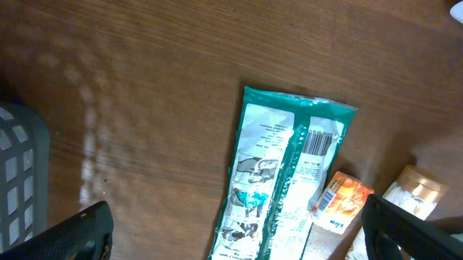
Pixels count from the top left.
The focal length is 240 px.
Hey, is the orange packet located at [340, 204] within 600 mm of your fingertips right now? Reply YES or NO.
YES.
You're trying to reach the green-and-white plastic packet located at [293, 126]. Move left or right?
Right.
Tell me the sideways offset of the barcode located at [319, 140] relative to the end effector. Use mm. No need to be exact.
Right: 107 mm.
Is the gripper going to be short of the green-and-white plastic packet located at [293, 126] even after moving 300 mm in the direction it points? Reply YES or NO.
NO.
Along the approach axis, how far is the barcode located at [319, 140] ahead of the jaws (mm)? No need to be exact.
185 mm.
